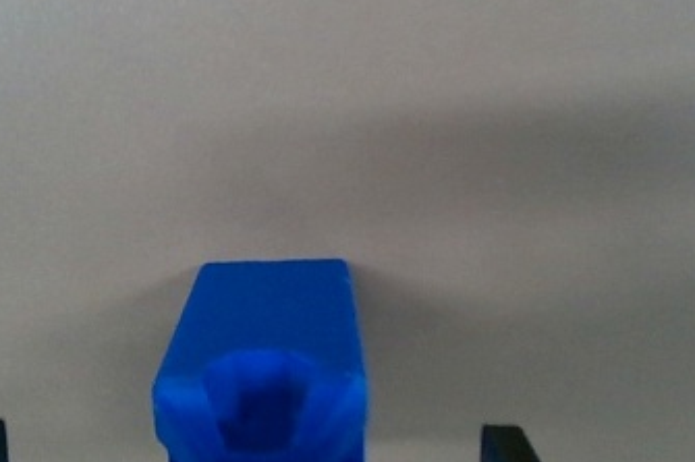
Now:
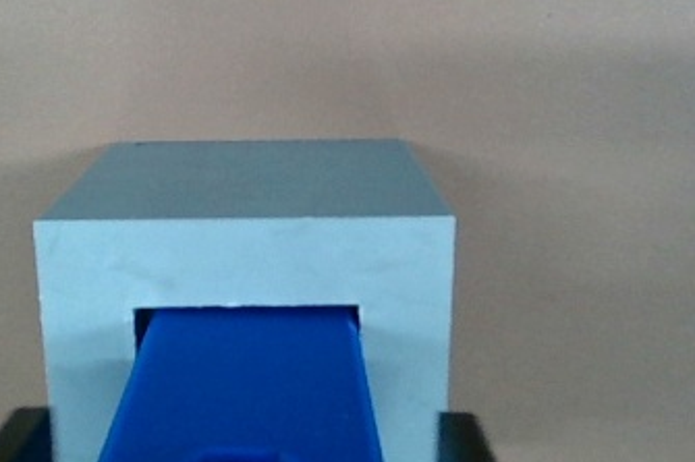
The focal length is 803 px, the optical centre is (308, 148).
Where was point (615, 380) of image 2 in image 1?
out of view
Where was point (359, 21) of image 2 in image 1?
out of view
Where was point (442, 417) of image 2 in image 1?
on the gripper
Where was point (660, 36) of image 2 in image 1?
out of view
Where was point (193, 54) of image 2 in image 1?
out of view
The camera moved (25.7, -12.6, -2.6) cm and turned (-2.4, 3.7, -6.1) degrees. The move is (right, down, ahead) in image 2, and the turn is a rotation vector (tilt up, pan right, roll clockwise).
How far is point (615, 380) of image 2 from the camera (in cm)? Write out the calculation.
Match in image 1: out of view, so can't triangulate
Depth by eye ≈ 27.3 cm
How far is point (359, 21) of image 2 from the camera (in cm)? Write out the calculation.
Match in image 1: out of view, so can't triangulate
Depth by eye ≈ 24.3 cm
